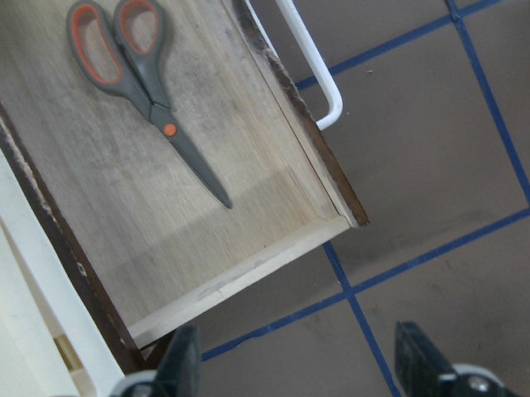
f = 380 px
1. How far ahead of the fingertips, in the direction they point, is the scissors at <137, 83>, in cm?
approx. 16.1 cm
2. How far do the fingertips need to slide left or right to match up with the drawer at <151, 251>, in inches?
4.3 in left
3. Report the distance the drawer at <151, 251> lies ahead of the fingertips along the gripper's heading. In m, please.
approx. 0.161 m
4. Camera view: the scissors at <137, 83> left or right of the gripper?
left
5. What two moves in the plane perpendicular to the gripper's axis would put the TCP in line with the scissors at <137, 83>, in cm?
11.7 cm left, 13.5 cm up
